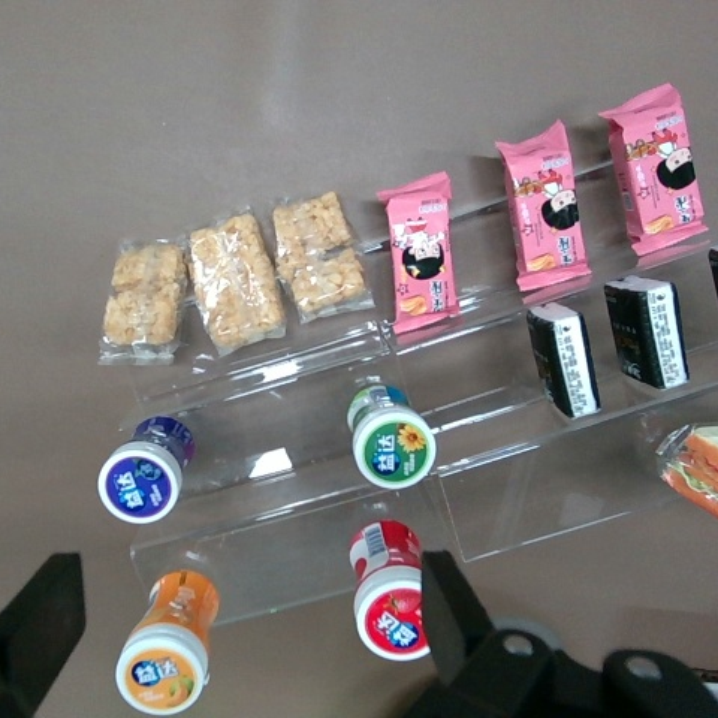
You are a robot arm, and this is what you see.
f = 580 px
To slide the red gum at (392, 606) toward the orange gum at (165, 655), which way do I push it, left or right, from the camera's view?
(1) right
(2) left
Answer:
(2)
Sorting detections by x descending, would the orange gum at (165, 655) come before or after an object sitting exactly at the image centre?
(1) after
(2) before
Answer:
(1)
